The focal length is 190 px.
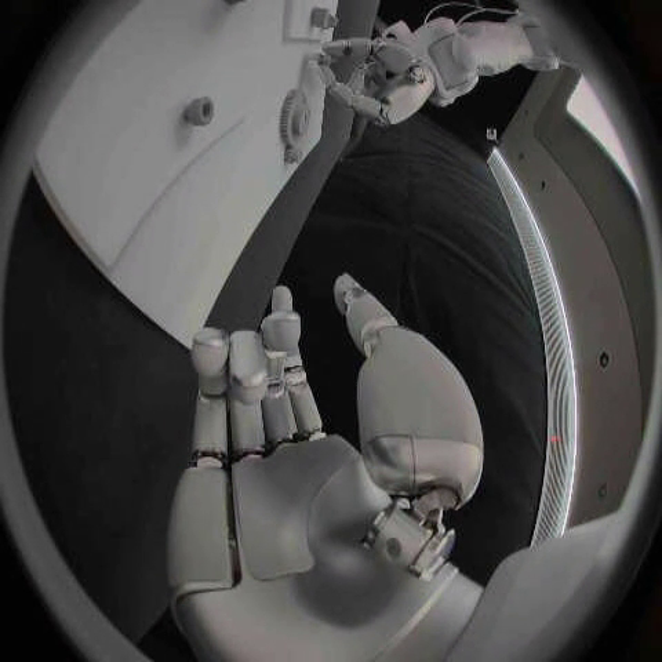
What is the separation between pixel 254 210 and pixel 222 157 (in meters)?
0.080

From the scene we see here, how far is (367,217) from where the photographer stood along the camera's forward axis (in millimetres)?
778

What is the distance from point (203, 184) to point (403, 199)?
1.032 metres

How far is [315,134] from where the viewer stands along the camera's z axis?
28.2cm

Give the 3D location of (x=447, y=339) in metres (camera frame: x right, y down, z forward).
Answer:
(0.473, 0.034, 0.630)

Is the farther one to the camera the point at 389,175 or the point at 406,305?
the point at 389,175

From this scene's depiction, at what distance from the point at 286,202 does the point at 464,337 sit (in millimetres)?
753

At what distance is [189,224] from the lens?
10.5cm

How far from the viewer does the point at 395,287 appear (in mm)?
683

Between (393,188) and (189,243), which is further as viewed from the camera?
(393,188)

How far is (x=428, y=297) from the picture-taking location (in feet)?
2.267

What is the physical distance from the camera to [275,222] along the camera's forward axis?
275mm

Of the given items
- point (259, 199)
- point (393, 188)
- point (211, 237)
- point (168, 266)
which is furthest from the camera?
point (393, 188)

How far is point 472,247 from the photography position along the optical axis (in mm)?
872

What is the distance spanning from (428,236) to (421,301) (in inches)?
13.81

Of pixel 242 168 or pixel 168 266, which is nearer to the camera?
pixel 168 266

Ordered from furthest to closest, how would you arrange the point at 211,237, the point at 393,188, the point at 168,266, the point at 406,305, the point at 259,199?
the point at 393,188, the point at 406,305, the point at 259,199, the point at 211,237, the point at 168,266

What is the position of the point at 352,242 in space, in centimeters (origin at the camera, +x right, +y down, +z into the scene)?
(10.8, -28.5, 71.8)

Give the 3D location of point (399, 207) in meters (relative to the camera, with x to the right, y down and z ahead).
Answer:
(0.378, -0.503, 0.834)

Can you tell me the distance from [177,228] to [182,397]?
0.132m

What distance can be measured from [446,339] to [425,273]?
9.94 inches

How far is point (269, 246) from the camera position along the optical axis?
0.936ft

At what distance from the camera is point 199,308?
0.484ft
